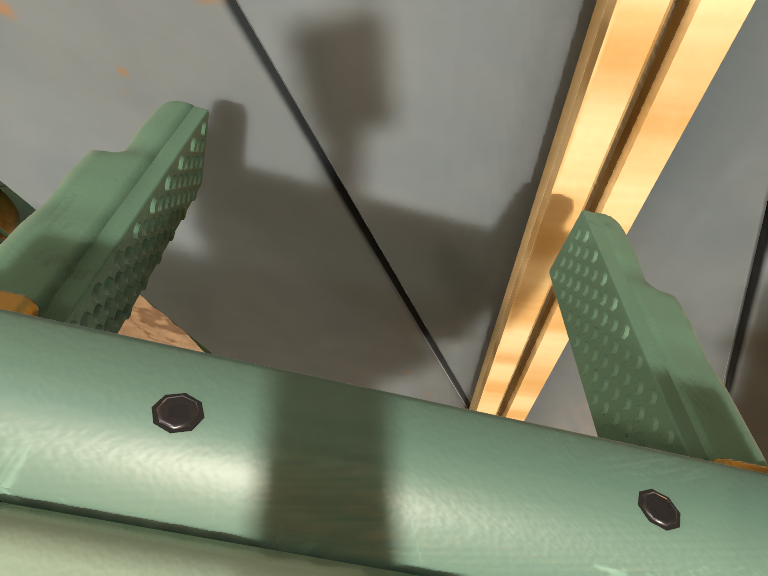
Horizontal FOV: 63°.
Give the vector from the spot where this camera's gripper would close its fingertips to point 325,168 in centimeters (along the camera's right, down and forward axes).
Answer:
(-2.3, -2.0, 6.7)

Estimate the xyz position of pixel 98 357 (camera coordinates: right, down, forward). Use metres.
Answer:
(-0.028, 0.007, 0.062)

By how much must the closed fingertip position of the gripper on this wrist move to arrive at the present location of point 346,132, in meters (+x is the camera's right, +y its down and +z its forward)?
(-0.014, -0.028, 0.049)

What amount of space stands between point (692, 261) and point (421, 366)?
0.156 meters

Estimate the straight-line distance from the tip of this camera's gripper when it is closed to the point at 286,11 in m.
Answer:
0.060

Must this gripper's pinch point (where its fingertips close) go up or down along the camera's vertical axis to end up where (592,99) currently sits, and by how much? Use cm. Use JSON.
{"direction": "up", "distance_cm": 2.4}

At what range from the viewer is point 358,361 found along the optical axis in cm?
35.1

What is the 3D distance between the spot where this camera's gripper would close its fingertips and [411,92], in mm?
48

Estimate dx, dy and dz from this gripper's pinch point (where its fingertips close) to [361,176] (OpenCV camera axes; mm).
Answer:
(-10, -17, 66)

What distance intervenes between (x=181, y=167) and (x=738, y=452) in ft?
0.360

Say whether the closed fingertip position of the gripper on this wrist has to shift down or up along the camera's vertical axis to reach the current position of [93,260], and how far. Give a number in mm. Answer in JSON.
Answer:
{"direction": "down", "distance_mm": 18}

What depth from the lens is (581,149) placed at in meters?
0.167

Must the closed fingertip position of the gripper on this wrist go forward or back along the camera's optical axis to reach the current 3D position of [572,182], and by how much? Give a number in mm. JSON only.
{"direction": "forward", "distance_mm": 27}

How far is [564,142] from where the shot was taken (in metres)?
0.171

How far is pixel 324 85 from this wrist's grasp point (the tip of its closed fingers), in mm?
55

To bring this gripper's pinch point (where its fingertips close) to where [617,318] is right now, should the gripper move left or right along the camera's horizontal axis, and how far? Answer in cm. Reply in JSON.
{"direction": "right", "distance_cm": 4.4}

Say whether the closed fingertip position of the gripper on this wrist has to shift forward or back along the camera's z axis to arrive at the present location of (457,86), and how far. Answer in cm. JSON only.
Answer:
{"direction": "forward", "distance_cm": 2.7}

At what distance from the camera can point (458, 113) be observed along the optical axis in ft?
0.614

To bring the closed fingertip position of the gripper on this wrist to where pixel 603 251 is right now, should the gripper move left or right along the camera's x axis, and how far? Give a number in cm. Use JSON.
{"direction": "right", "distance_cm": 4.6}
